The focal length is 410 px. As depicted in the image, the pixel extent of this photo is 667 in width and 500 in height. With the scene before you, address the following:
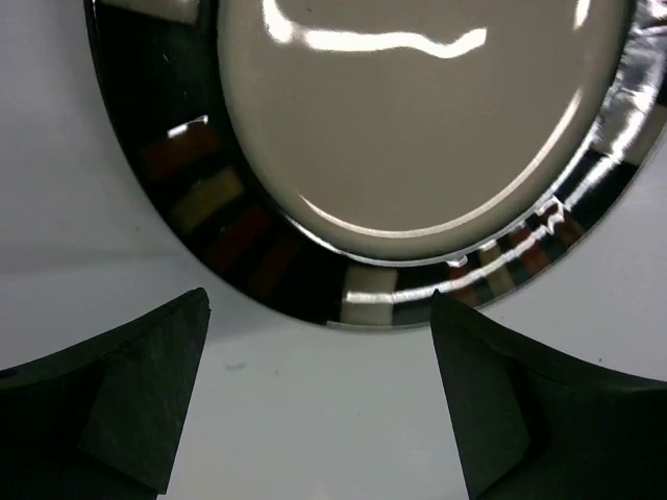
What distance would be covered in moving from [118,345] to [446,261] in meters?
0.139

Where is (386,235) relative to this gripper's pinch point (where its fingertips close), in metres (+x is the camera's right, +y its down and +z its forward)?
(0.028, -0.025, 0.027)

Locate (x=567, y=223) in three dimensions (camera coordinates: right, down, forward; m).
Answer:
(0.108, -0.013, 0.191)

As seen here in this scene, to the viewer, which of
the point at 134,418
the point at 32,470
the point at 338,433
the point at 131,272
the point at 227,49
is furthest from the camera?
the point at 338,433

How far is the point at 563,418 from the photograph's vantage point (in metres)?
0.064

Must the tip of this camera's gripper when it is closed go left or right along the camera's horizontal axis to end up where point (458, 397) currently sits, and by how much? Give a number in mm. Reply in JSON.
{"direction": "right", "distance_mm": 42}

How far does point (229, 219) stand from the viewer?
145 mm

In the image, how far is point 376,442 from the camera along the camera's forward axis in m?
0.263

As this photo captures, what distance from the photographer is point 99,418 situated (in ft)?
0.265

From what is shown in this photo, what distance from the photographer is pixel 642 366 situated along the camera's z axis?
1.054ft

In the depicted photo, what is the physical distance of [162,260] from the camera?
0.163m

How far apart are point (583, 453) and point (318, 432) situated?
7.99 inches

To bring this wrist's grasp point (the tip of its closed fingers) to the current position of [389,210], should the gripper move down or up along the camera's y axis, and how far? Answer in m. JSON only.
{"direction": "up", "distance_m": 0.035}

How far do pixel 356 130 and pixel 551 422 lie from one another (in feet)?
0.393

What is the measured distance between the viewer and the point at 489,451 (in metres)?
0.094

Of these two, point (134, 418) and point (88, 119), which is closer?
point (134, 418)

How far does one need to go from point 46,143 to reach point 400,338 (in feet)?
0.590

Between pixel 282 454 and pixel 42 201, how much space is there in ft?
0.607

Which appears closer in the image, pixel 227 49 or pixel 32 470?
pixel 32 470

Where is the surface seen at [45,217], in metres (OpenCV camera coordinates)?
(-0.103, -0.012, 0.143)

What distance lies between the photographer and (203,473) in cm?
22.9

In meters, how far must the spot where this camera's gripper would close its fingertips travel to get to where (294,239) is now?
0.027

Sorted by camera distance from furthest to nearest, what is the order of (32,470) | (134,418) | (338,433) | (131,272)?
(338,433) → (131,272) → (134,418) → (32,470)

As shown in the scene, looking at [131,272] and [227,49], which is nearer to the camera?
[227,49]

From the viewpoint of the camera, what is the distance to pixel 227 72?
5.15 inches

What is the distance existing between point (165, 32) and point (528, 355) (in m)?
0.127

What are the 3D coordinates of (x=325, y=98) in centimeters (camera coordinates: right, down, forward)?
(-0.4, -5.6, 14.9)
